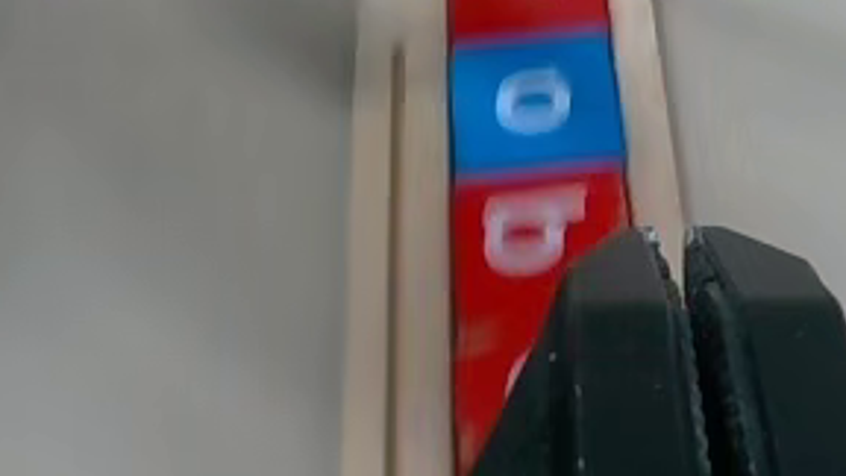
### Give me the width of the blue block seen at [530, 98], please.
Best guess: 1.2 inches.

